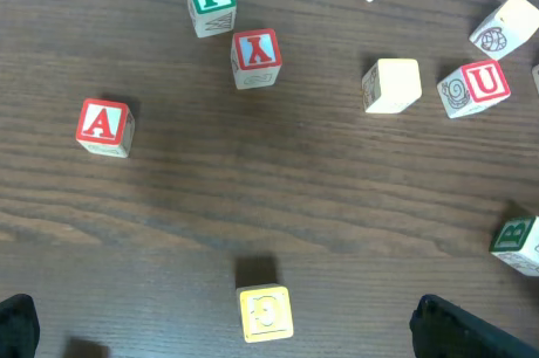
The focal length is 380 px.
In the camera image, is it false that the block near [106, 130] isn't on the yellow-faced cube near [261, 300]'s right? no
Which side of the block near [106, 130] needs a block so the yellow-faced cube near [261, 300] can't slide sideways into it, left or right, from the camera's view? right
